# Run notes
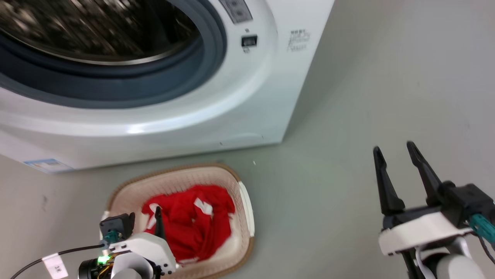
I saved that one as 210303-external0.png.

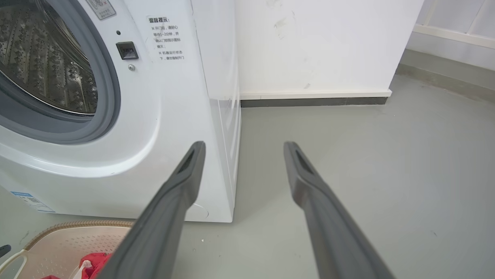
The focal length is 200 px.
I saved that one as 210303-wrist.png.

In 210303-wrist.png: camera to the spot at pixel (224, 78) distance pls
41.4 cm.
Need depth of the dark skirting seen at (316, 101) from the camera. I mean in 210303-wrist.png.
94.8 cm.
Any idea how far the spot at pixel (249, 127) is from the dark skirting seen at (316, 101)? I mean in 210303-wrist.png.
34.3 cm.
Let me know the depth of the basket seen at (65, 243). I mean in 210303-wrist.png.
43.8 cm.
